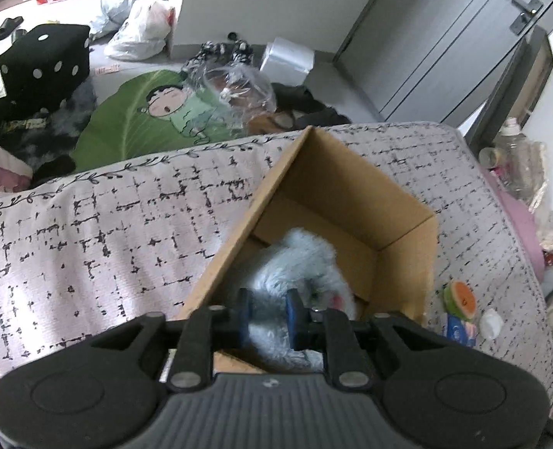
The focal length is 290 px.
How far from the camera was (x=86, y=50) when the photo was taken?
0.710m

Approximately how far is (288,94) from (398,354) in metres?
1.118

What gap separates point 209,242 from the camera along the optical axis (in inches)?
10.13

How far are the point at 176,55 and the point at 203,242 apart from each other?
1.114 metres

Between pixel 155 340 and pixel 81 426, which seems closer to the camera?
pixel 81 426

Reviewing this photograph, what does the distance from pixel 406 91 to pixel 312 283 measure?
4.307 ft

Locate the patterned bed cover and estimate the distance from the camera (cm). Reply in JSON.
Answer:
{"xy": [91, 236], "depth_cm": 21.5}

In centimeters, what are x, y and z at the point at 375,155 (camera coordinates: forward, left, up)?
(39.5, -14.5, 10.0)

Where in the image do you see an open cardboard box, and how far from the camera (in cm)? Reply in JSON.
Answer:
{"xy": [354, 197], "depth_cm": 27.7}

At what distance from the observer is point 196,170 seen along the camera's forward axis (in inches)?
11.05

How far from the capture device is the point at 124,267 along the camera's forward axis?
0.217m

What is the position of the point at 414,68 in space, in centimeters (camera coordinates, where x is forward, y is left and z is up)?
(105.2, -62.8, 70.9)

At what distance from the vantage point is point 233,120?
36.52 inches

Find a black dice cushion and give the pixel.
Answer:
(45, 66)

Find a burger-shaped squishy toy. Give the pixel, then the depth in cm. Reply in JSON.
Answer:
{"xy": [460, 298], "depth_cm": 30.7}

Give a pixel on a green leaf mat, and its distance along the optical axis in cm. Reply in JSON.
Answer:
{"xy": [134, 112], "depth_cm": 83.1}

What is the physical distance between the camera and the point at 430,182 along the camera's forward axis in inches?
16.78

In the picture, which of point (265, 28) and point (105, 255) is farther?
point (265, 28)

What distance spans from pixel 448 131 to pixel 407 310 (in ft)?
1.708

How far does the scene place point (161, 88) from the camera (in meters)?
0.913

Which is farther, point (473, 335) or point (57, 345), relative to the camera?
point (473, 335)

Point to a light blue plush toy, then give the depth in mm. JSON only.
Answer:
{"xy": [304, 267], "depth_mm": 158}

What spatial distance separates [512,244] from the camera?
0.452 m
